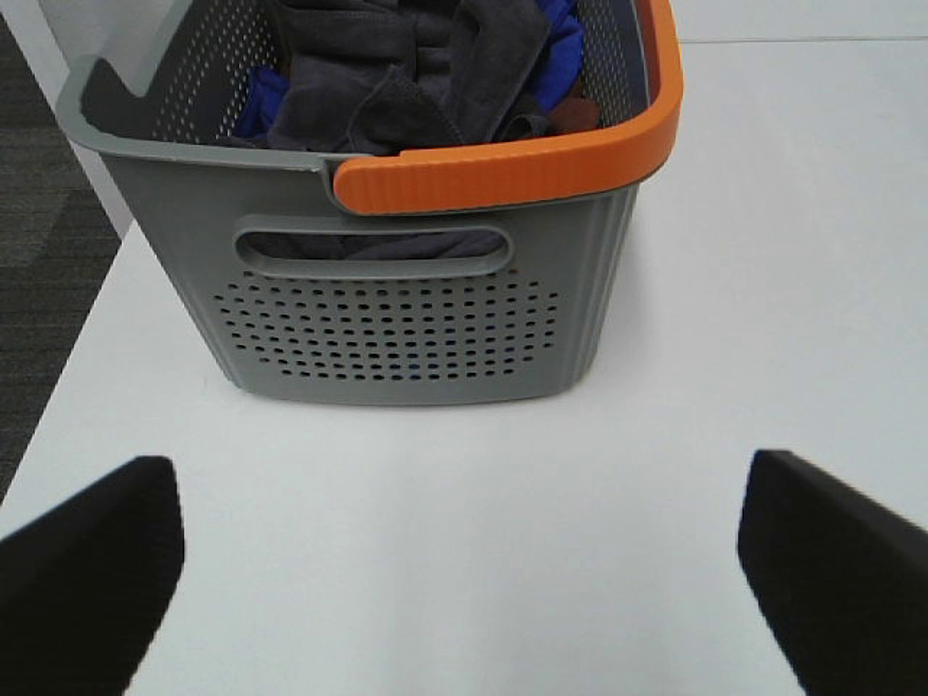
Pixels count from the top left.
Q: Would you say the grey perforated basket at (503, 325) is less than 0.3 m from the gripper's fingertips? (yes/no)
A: Yes.
